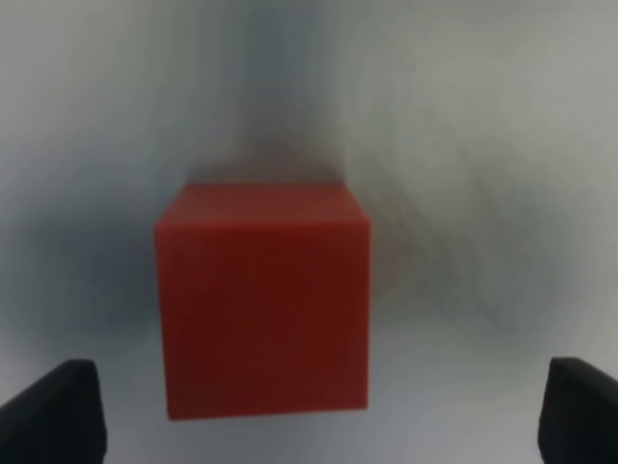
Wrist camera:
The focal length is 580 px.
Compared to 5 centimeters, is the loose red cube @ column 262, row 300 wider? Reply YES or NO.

NO

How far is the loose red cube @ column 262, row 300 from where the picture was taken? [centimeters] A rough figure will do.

Depth: 11 centimeters.

